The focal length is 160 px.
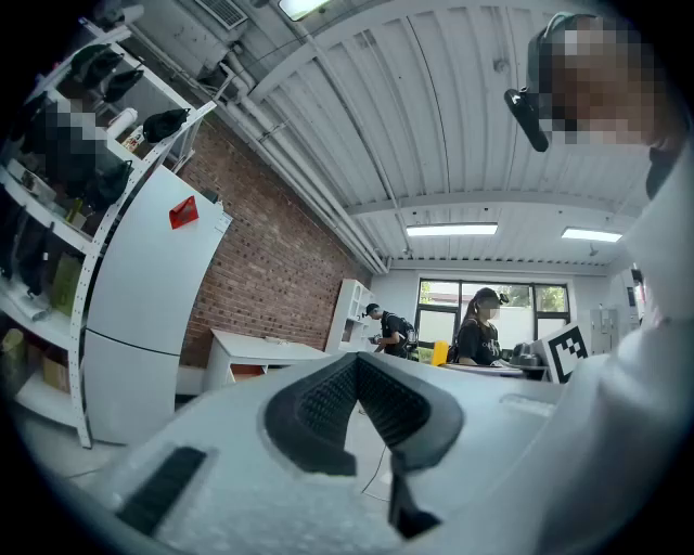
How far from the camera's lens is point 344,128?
1.353 meters

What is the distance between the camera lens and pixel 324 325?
8.352 feet

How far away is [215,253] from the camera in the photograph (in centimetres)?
120.4

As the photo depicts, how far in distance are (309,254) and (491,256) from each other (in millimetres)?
3369

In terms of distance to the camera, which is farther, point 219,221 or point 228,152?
point 228,152

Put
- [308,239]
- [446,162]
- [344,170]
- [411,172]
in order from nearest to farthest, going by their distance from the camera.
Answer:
[446,162] → [411,172] → [344,170] → [308,239]

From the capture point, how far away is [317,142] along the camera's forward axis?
156.1cm

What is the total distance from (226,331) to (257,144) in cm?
183.7

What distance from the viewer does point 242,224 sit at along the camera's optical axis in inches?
55.11

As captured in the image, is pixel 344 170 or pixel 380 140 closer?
pixel 380 140

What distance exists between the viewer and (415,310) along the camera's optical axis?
326.0cm

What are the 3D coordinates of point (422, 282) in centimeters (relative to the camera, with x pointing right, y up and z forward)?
(166.7, -16.4, 366.4)

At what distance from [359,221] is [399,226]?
2.294ft

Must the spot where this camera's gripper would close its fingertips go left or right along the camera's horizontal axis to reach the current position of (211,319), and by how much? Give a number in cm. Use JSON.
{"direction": "left", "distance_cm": 125.9}

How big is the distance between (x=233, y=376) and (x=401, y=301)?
3.169 m

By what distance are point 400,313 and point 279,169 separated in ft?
10.643

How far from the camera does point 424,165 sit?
1527 mm

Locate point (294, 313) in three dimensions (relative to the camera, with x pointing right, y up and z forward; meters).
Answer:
(-0.740, -0.500, 2.026)

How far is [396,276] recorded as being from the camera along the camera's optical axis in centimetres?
370.5

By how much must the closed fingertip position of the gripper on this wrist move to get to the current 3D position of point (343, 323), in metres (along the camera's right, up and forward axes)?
(-0.137, -0.703, 2.388)

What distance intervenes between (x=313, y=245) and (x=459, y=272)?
2.963m

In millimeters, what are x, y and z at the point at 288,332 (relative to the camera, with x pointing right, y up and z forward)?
(-795, -725, 1943)

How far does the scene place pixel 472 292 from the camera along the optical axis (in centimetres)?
305.7

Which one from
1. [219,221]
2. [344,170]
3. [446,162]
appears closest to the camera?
[219,221]

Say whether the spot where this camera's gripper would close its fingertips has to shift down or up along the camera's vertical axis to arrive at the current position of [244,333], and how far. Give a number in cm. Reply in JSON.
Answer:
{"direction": "down", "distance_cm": 54.2}

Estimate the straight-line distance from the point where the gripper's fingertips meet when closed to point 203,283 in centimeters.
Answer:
163.4

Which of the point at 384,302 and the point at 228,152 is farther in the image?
the point at 384,302
